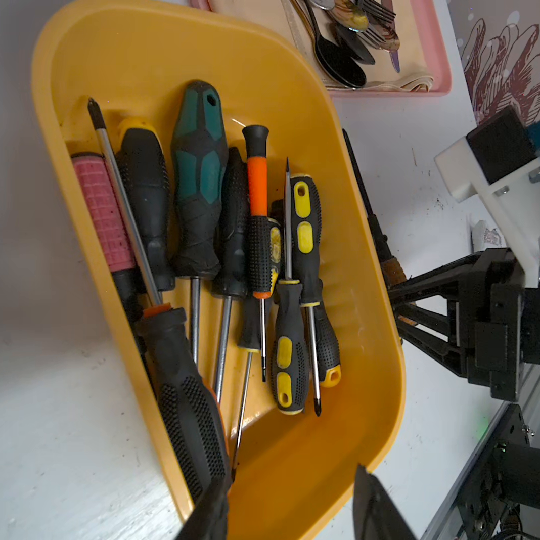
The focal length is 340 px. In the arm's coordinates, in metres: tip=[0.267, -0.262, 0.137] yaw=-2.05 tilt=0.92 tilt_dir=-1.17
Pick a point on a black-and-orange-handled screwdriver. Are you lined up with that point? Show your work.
Black-and-orange-handled screwdriver: pixel (187, 405)
Spot straight below the gripper: (176, 441)
Gap right in the image ≈ 0.005 m
Gap up in the image ≈ 0.015 m
Image right, in the arm's axes = (cos(yaw), sin(yaw)) = (cos(-2.05), sin(-2.05)) = (-0.461, -0.887)
Image up, in the arm's axes = (-sin(yaw), cos(yaw)) = (0.887, -0.461)
Move = gap right · image right + gap up · image up = 0.005 · (-0.461, -0.887) + 0.015 · (0.887, -0.461) = (0.011, -0.011) m
New position = tip + move = (0.267, -0.262) + (0.011, -0.011) = (0.278, -0.273) m
Distance to move = √(0.011² + (-0.011)²) = 0.016 m
Lined up (within 0.02 m)? 0.016 < 0.02, so yes
